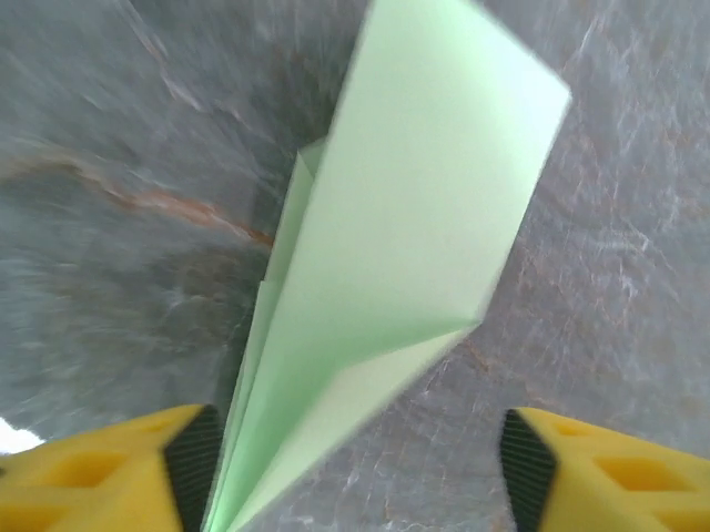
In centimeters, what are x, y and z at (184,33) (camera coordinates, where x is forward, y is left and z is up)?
(11.5, 4.7, 6.1)

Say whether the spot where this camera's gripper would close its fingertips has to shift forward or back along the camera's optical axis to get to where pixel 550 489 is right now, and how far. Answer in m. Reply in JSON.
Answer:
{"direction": "back", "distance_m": 0.021}

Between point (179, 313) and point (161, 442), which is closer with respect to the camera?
point (161, 442)

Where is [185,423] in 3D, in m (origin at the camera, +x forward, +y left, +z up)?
(0.079, 0.032, -0.030)

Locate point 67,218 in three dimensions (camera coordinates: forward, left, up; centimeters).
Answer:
(10.7, 7.3, 1.1)

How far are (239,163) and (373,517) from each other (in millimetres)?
151

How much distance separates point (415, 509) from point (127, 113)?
0.191 meters

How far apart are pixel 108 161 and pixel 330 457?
4.91 inches

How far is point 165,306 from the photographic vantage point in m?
0.123

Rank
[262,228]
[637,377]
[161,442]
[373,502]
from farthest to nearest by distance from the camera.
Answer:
[637,377] > [373,502] > [262,228] > [161,442]

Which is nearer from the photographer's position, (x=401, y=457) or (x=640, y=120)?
(x=401, y=457)

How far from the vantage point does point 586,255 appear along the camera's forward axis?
238mm

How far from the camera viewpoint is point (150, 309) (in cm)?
12.1

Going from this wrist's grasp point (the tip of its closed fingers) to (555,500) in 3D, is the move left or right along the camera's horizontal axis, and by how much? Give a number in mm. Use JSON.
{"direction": "right", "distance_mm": 32}

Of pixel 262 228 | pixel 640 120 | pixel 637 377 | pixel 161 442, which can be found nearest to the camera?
pixel 161 442

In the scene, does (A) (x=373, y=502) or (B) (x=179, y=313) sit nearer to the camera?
(B) (x=179, y=313)

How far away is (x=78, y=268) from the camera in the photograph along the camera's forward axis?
11.0cm

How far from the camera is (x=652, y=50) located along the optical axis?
0.244 metres

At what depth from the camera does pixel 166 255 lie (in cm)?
12.1

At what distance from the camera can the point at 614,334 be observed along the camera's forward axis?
26.9 cm

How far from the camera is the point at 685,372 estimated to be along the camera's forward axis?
0.342 m

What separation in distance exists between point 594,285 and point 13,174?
0.862 ft

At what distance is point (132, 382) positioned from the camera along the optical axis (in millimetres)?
121

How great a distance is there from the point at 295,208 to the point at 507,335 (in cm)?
12.8

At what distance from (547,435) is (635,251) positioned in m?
0.240

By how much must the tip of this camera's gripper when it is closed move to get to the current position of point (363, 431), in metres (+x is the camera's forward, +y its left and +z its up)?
(0.077, -0.001, -0.031)

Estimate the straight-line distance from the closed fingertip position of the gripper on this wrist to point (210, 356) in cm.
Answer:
6.1
